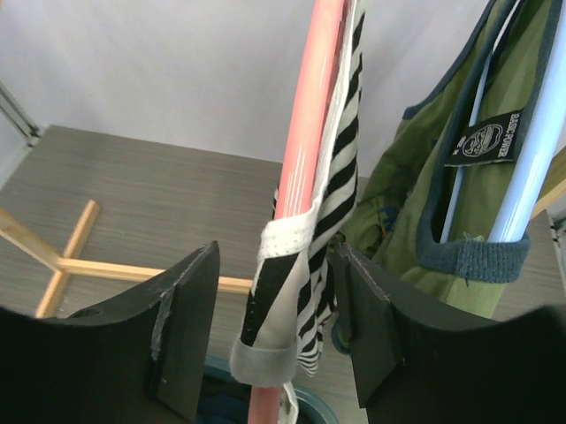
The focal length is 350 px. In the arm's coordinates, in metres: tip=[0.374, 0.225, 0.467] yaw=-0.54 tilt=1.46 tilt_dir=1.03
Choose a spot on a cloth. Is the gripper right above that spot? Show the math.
Cloth: at (292, 302)
Where the gripper would land: (277, 253)
Gap right in the image: about 0.005 m
Gap up in the image: about -0.028 m
Image right, in the arm's axes = (cos(yaw), sin(yaw)) = (cos(-0.54), sin(-0.54)) = (0.858, -0.514)
Image up, in the arm's axes = (-sin(yaw), cos(yaw)) = (0.514, 0.858)
Move = gap right * image right + gap up * image up = 0.005 * (0.858, -0.514) + (-0.028) * (0.514, 0.858) = (-0.010, -0.027) m
Goal = tip + move = (0.374, 0.225) + (-0.010, -0.027) = (0.364, 0.198) m
Length of the move = sqrt((-0.010)^2 + (-0.027)^2) = 0.029 m
Lined up (within 0.02 m)? 0.029 >= 0.02, so no
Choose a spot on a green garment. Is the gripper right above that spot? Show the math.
Green garment: at (464, 271)
Where the gripper would land: (277, 253)
Gap right in the image: about 0.079 m
Gap up in the image: about -0.007 m
Image right, in the arm's axes = (cos(yaw), sin(yaw)) = (cos(-0.54), sin(-0.54)) = (0.858, -0.514)
Image up, in the arm's axes = (-sin(yaw), cos(yaw)) = (0.514, 0.858)
Move = gap right * image right + gap up * image up = 0.079 * (0.858, -0.514) + (-0.007) * (0.514, 0.858) = (0.064, -0.047) m
Goal = tip + move = (0.374, 0.225) + (0.064, -0.047) = (0.438, 0.178) m
Length of the move = sqrt(0.064^2 + (-0.047)^2) = 0.079 m
Lined up (within 0.02 m)? 0.079 >= 0.02, so no
